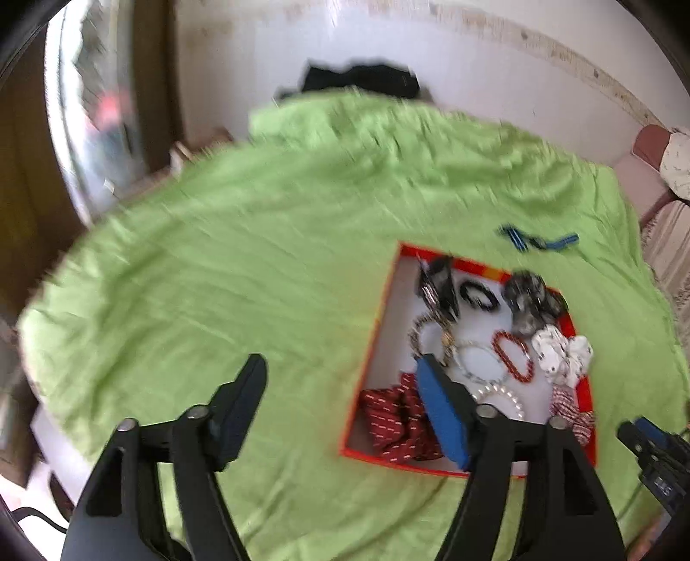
I'd like the distance from the camera to the surface at (315, 109).
Somewhere near 54.3 centimeters.
The surface at (441, 223) — depth?
43.4 centimeters or so.
Give me the depth of the surface at (311, 503).
Approximately 14.7 centimeters.
Depth-wise, the surface at (329, 387) or the surface at (256, 430): which comes first?
Looks like the surface at (256, 430).
Quick one: depth of the surface at (451, 223)?
Around 43.5 centimeters.
Camera-to-surface at (238, 263) range?
Its depth is about 32.8 centimeters.
